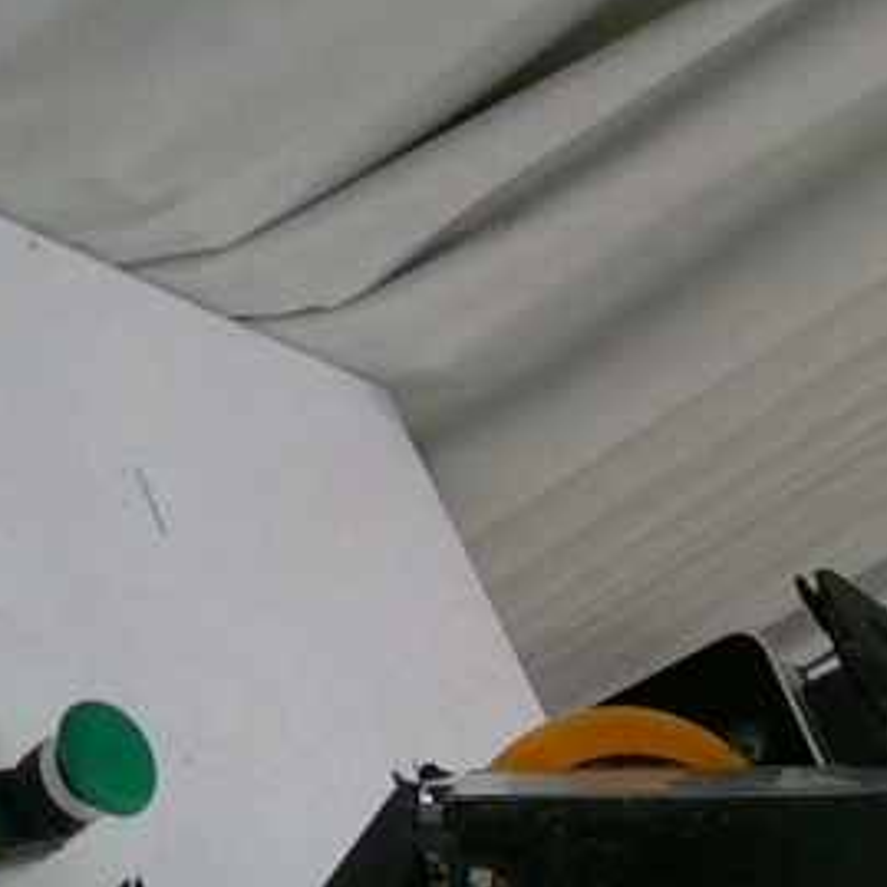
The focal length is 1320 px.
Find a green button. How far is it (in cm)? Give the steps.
Location: (107, 760)
Edge pixels: (107, 703), (107, 812)
Size in the image = 812 - 703 = 109 px
True size ≈ 3.4 cm
Depth = focal length * true size / size in the image = 1320 * 3.4 / 109 = 41.2 cm
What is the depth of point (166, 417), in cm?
71.2
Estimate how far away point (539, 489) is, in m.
1.179
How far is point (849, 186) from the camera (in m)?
0.981
